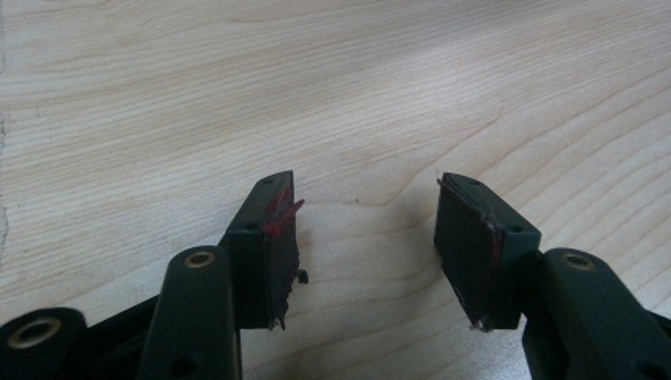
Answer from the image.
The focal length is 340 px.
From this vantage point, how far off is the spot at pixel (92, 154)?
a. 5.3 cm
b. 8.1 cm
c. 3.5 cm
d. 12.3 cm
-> d. 12.3 cm
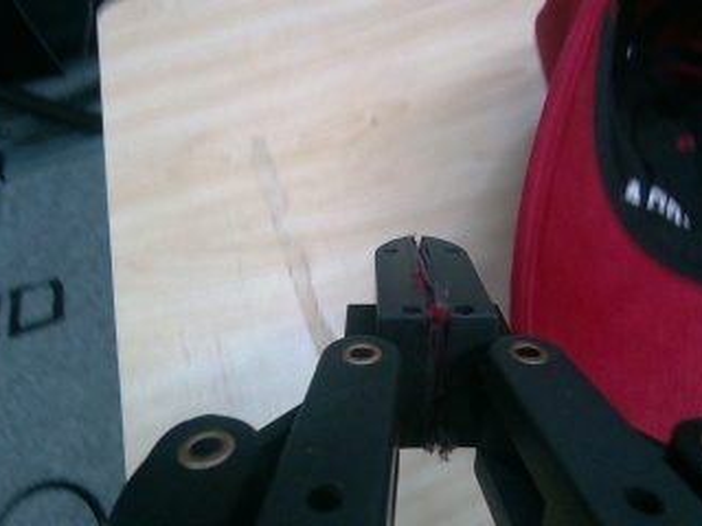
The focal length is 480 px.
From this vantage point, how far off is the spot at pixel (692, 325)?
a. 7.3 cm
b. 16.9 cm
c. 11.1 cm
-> b. 16.9 cm
